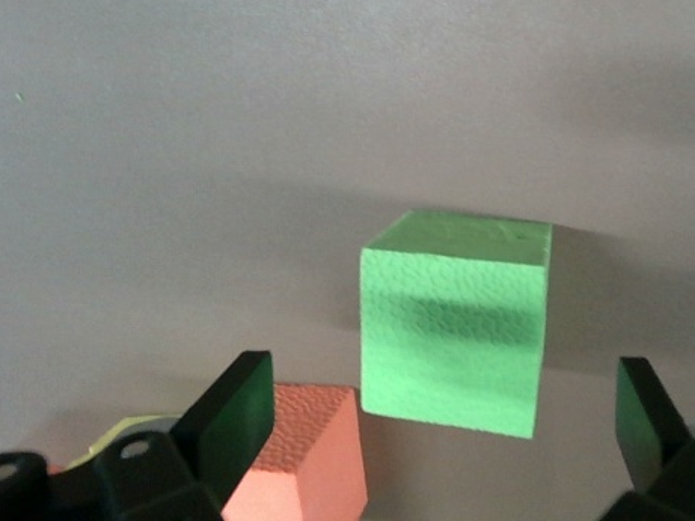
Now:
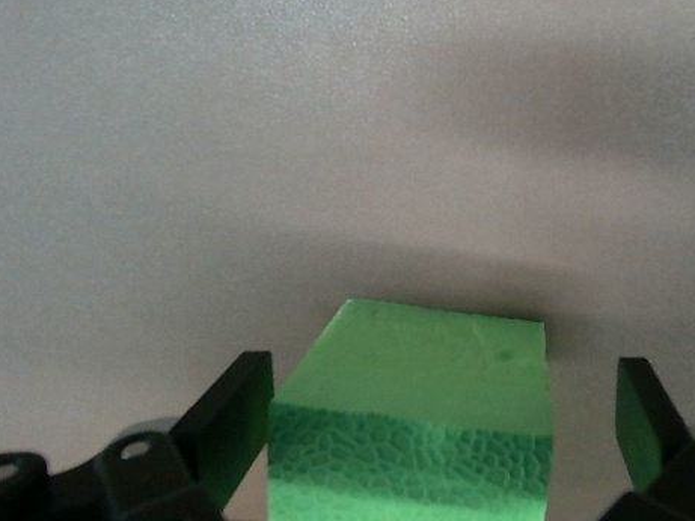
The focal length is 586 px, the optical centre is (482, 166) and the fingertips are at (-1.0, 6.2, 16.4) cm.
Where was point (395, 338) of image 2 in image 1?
[443, 227]
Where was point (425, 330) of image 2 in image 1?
[464, 224]
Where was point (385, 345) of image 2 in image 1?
[435, 230]
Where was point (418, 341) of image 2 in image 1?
[459, 228]
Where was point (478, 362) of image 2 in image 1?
[501, 239]
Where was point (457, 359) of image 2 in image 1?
[486, 237]
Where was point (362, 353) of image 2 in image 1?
[420, 233]
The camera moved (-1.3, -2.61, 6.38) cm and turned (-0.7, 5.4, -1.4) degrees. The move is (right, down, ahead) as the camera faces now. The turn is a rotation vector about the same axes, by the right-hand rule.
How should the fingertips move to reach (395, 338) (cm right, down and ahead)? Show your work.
Same point in image 1: (443, 227)
Lens distortion: small
With the camera's turn undone = (443, 227) rotated by (0.7, -5.4, 1.4) degrees = (386, 219)
Shift in y = 219 - 338 = -119 px
Pixels from centre = 219 - 166 = 53 px
Depth = (focal length * move down - pixels from centre * move ahead) / shift = (586 * (-2.61) - 53 * 6.38) / (-119) = (-1529.46 - 338.14) / (-119) = -1867.6 / (-119) = 15.7 cm
Right of the camera = (x - centre x) * depth / focal length = (395 - 482) * 15.7 / 586 = -2.3 cm
Down from the camera = (y - centre y) * depth / focal length = (338 - 166) * 15.7 / 586 = 4.6 cm
Offset = (right, down, depth) - fingertips = (-2.3, 4.6, 15.7) - (-1.0, 6.2, 16.4) = (-1.3, -1.6, -0.7) cm
Between the fingers? maybe
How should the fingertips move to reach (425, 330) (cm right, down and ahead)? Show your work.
Same point in image 1: (464, 224)
Lens distortion: small
With the camera's turn undone = (464, 224) rotated by (0.7, -5.4, 1.4) degrees = (407, 216)
Shift in y = 216 - 330 = -114 px
Pixels from centre = 216 - 166 = 50 px
Depth = (focal length * move down - pixels from centre * move ahead) / shift = (586 * (-2.61) - 50 * 6.38) / (-114) = (-1529.46 - 319) / (-114) = -1848.46 / (-114) = 16.2 cm
Right of the camera = (x - centre x) * depth / focal length = (425 - 482) * 16.2 / 586 = -1.6 cm
Down from the camera = (y - centre y) * depth / focal length = (330 - 166) * 16.2 / 586 = 4.5 cm
Offset = (right, down, depth) - fingertips = (-1.6, 4.5, 16.2) - (-1.0, 6.2, 16.4) = (-0.6, -1.7, -0.2) cm
Between the fingers? maybe
